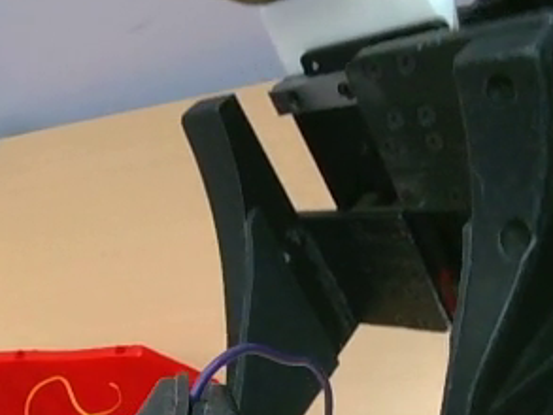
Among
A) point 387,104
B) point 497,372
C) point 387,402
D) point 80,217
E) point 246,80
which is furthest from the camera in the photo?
point 246,80

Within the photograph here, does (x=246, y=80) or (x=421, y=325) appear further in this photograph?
(x=246, y=80)

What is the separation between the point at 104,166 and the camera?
79.7 centimetres

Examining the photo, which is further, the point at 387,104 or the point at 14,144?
the point at 14,144

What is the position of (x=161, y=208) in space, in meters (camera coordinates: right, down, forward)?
(-0.112, 0.002, 0.721)

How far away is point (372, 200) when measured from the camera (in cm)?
24.7

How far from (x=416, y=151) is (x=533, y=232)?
0.162ft

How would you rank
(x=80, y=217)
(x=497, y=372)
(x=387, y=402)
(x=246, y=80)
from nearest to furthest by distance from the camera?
(x=497, y=372) → (x=387, y=402) → (x=80, y=217) → (x=246, y=80)

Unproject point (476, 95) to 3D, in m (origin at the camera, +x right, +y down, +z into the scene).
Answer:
(0.045, -0.025, 0.177)

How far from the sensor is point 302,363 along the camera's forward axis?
247mm

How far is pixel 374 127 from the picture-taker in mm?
217

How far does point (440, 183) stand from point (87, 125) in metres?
0.703

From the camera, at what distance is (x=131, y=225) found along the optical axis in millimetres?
718

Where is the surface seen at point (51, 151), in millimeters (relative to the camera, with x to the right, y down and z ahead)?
(-258, -63, 850)

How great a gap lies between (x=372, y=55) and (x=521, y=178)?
0.175 feet

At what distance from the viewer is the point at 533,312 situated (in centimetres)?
18.9

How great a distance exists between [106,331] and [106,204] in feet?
0.535

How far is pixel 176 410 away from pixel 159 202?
0.616 meters

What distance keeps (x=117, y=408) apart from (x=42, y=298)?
0.605 ft

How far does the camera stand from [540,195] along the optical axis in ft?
0.567

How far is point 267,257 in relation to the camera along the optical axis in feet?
0.791

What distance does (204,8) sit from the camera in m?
0.775

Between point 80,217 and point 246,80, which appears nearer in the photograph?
point 80,217
